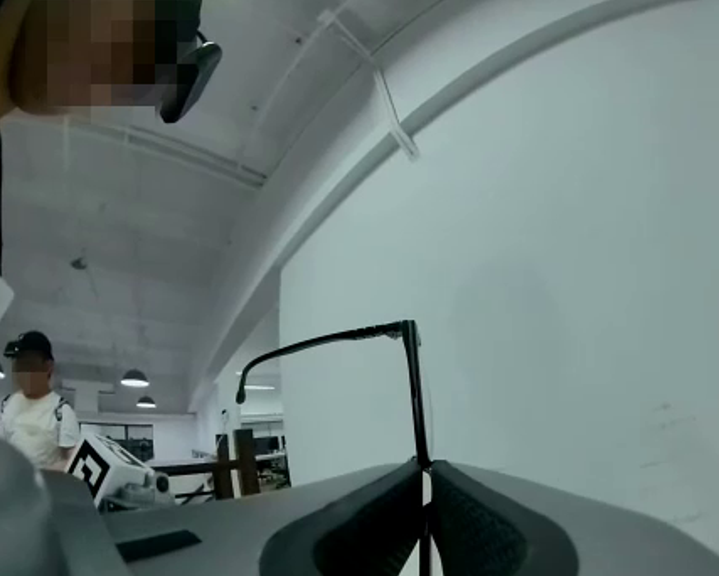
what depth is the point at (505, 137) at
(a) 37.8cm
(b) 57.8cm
(b) 57.8cm
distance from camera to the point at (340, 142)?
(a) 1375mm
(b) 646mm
(a) 1375mm
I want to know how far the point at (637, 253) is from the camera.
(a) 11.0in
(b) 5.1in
(a) 11.0in
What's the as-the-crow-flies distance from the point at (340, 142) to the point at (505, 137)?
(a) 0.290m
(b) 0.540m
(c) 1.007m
(c) 1.007m
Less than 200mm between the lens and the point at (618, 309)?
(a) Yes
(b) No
(b) No
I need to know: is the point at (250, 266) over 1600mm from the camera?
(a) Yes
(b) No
(a) Yes
